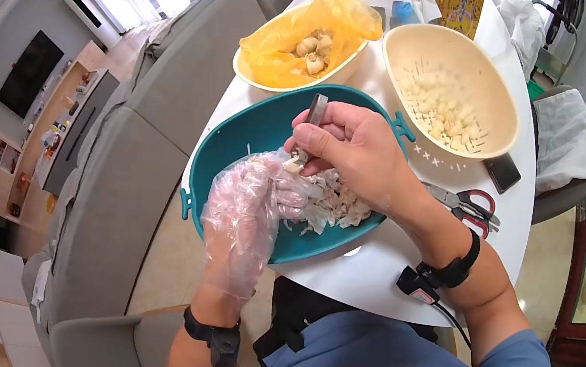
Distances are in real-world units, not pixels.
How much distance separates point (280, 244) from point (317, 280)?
0.086 meters

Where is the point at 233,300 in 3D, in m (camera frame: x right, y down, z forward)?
(-0.064, 0.131, 0.239)

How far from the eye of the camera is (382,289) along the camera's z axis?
13.41 inches

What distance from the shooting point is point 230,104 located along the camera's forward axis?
0.538m

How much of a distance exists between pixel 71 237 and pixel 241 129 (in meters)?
1.050

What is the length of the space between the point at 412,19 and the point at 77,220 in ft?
4.674

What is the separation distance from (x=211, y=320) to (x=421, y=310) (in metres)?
0.314

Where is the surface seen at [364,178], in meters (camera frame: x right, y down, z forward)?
(0.062, -0.004, 0.200)

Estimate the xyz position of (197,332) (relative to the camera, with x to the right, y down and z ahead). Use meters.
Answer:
(-0.113, 0.184, 0.237)

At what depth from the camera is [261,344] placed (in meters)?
0.486

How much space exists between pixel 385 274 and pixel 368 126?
0.844ft

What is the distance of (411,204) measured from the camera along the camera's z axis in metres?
0.200

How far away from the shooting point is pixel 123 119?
0.889 m

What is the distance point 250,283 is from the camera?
24.1 centimetres

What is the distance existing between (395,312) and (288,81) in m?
0.435

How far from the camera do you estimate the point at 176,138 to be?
1.122 m

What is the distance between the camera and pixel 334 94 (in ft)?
1.123

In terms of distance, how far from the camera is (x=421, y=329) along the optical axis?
41.0 centimetres
